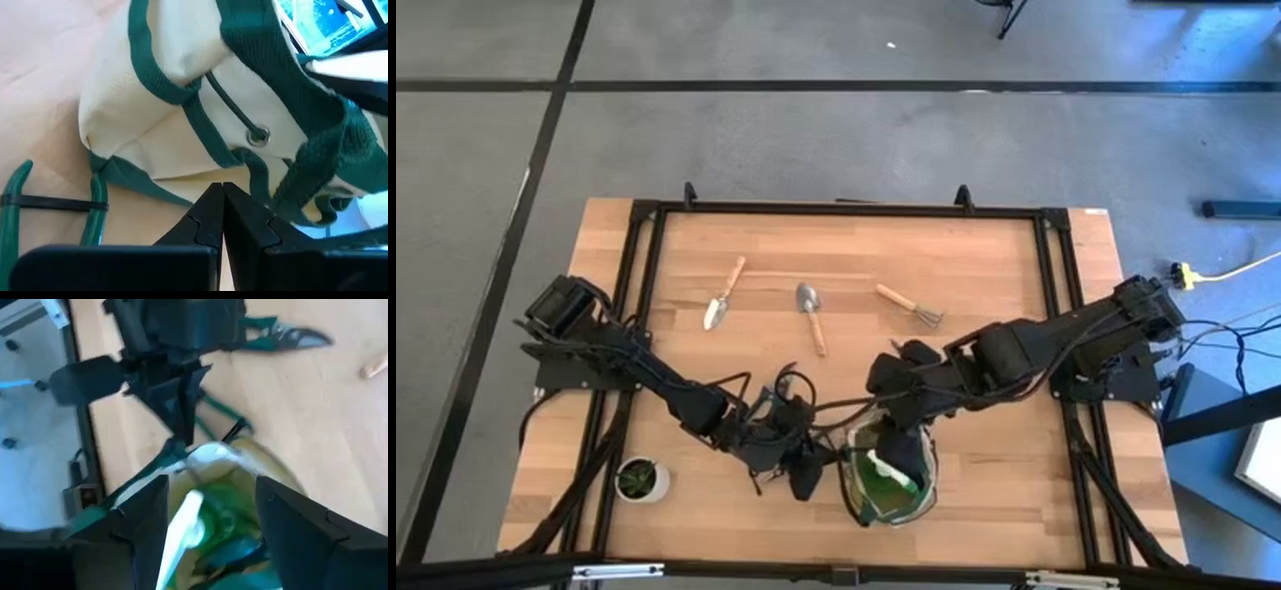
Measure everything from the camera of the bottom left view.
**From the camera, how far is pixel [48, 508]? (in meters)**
1.386 meters

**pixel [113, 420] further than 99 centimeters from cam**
no

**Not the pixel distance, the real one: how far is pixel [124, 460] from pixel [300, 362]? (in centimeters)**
28.1 centimeters

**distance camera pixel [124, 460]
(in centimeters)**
39.2 centimeters

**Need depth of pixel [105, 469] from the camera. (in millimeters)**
400 millimeters

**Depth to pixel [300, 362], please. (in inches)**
13.5 inches

